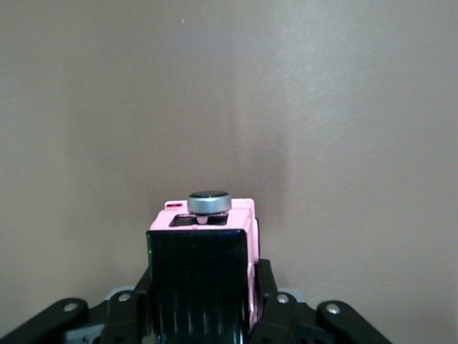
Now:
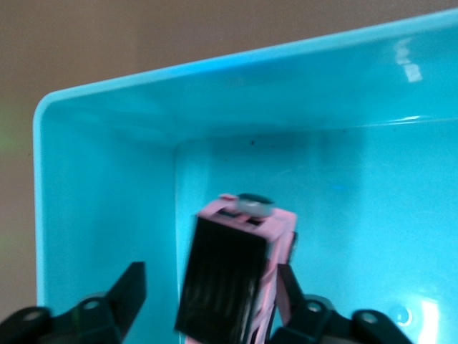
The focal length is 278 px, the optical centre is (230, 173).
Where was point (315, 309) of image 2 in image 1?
on the gripper
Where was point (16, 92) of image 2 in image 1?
out of view
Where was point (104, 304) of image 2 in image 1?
on the gripper
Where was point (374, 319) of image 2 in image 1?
on the gripper
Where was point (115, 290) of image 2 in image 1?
on the gripper
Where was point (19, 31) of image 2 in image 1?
out of view
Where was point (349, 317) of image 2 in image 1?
on the gripper
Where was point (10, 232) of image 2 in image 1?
out of view
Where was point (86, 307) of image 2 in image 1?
on the gripper
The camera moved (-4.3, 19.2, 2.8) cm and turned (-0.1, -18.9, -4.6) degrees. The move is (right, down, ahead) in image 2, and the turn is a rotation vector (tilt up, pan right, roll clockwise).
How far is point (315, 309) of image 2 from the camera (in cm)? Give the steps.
Match in image 1: it moves with the camera, so can't triangulate
Estimated depth ~ 10.7 cm
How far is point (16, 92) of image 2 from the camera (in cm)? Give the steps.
Match in image 1: out of view, so can't triangulate
Estimated depth ~ 27.1 cm
